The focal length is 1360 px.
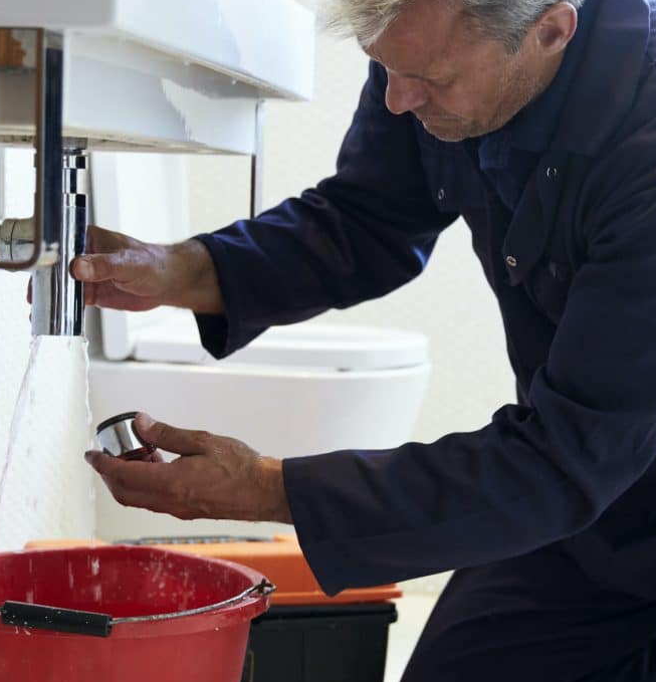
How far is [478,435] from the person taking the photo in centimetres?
109

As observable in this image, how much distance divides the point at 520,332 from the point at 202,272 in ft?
1.05

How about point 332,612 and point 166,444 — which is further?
point 332,612

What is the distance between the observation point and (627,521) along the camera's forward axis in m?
1.31

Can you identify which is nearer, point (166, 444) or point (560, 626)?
point (166, 444)

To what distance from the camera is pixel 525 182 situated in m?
1.20

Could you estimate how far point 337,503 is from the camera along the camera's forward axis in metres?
1.07

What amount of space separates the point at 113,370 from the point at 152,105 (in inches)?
35.6

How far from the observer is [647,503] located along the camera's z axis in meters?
1.29

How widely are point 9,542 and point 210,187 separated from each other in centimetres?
108

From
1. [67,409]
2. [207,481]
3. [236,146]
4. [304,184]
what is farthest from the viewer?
[304,184]

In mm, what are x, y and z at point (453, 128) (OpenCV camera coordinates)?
(106, -180, 1161)

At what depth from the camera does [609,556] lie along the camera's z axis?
4.37 ft

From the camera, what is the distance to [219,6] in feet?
3.32

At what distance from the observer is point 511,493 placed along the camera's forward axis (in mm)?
1066

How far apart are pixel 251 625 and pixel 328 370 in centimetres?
51

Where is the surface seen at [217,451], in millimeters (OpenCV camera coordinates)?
(-88, 88, 1077)

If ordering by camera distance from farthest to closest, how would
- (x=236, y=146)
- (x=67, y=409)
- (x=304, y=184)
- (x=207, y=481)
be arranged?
(x=304, y=184) → (x=67, y=409) → (x=236, y=146) → (x=207, y=481)

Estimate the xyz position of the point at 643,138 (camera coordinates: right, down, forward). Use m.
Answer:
(0.25, -0.16, 1.09)

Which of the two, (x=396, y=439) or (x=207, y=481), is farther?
(x=396, y=439)

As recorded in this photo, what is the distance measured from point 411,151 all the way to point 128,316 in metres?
0.65

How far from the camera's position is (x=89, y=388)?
1.95 meters

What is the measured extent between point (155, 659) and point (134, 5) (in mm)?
540
